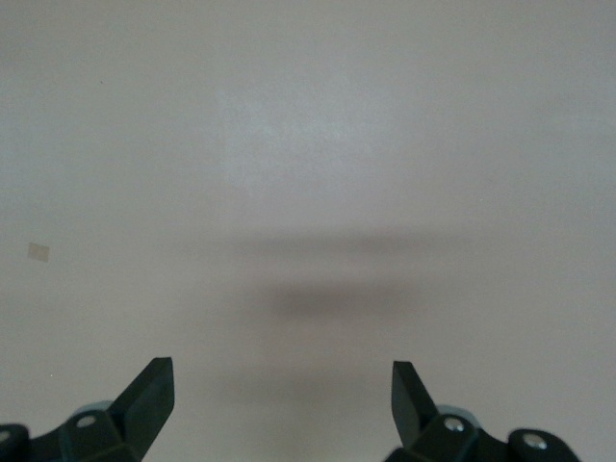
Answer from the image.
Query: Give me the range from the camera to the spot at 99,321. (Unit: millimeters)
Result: 554
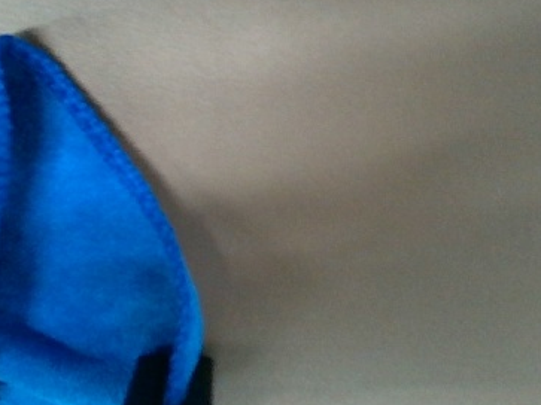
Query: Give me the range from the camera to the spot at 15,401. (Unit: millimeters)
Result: 160
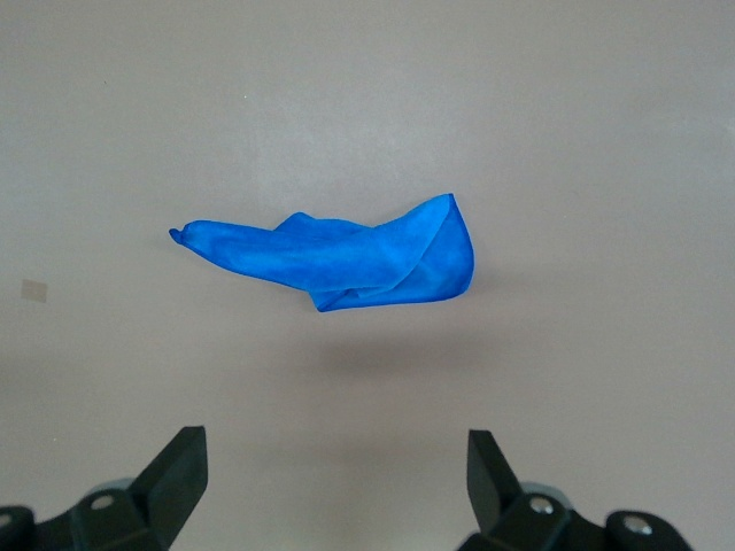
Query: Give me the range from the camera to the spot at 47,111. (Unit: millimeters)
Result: 501
